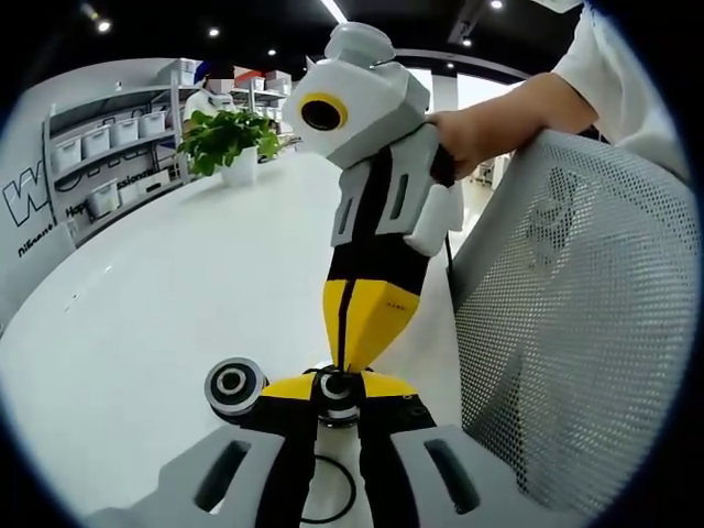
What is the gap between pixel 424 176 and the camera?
10.0 cm

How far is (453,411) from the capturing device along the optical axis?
115 millimetres

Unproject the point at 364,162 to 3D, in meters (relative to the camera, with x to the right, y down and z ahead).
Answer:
(0.011, -0.071, 0.144)

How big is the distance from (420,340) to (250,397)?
5.01 inches

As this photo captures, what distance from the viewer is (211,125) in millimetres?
570

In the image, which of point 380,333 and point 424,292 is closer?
point 380,333

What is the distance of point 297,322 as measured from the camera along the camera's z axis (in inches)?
7.40

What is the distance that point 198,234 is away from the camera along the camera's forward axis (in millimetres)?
361

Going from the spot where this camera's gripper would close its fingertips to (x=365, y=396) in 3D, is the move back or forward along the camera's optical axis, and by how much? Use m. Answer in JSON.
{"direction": "back", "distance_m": 0.029}

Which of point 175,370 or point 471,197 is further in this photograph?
point 471,197

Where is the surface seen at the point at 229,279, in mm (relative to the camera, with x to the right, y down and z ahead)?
(-135, 12, 242)

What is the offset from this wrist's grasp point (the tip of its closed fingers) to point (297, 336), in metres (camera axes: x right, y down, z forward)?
(-0.043, -0.006, 0.060)

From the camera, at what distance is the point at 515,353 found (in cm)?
12.1

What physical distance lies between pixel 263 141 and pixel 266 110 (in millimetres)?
3474

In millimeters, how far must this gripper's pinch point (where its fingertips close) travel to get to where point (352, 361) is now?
14

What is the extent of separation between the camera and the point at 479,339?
162 millimetres

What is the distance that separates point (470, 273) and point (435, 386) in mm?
125

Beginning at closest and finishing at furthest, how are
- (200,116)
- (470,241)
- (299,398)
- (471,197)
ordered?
(299,398) → (470,241) → (200,116) → (471,197)

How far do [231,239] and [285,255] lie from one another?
0.123 meters

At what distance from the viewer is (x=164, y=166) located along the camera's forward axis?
1.913 meters

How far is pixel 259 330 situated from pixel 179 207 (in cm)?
65.2

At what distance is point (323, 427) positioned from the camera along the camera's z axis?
0.114 meters

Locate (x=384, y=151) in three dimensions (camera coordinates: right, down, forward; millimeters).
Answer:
(22, -72, 129)

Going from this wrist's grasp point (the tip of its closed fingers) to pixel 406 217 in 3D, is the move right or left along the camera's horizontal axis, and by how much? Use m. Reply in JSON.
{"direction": "right", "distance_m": 0.023}

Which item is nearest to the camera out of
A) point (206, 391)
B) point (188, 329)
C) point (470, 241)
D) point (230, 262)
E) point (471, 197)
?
point (206, 391)

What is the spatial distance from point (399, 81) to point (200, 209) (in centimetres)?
59.8

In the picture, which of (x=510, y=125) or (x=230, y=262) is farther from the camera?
(x=230, y=262)
